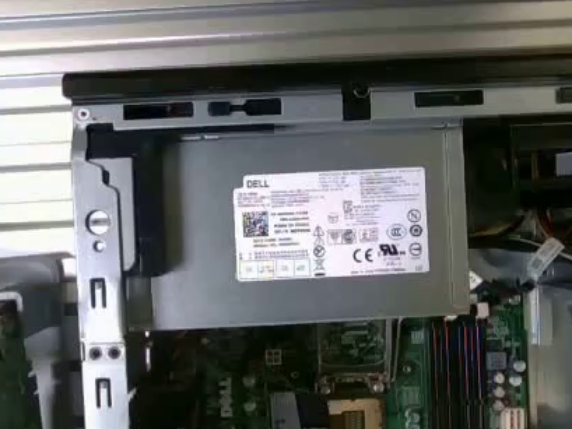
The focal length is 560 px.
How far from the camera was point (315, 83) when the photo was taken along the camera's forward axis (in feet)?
0.707

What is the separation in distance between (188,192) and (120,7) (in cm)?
21.6

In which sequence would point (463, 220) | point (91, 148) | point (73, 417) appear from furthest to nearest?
point (73, 417) → point (463, 220) → point (91, 148)

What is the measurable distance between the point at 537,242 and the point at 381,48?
0.165 m

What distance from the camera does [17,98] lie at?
371 millimetres

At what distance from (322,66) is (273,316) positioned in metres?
0.100

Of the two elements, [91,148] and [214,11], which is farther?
[214,11]

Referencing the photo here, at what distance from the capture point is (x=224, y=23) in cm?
37.9

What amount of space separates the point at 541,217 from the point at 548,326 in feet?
0.293

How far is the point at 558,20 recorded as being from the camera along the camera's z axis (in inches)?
15.28

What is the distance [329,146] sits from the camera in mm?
226

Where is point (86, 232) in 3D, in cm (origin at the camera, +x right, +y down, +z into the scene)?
(-7.5, 0.7, 20.3)

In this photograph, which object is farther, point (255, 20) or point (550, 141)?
point (255, 20)

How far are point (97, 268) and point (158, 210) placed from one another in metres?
0.033

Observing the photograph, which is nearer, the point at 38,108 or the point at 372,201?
the point at 372,201

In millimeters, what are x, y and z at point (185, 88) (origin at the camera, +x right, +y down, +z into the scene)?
(-39, -48, 211)

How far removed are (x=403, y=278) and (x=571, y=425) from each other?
255 mm

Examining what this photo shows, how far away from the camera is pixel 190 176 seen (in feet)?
0.726

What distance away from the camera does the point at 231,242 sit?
0.727 feet

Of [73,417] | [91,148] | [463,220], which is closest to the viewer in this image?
[91,148]

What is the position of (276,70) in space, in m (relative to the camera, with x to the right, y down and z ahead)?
(-0.004, -0.055, 0.216)

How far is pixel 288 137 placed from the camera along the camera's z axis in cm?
22.5

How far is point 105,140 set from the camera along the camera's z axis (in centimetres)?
20.8
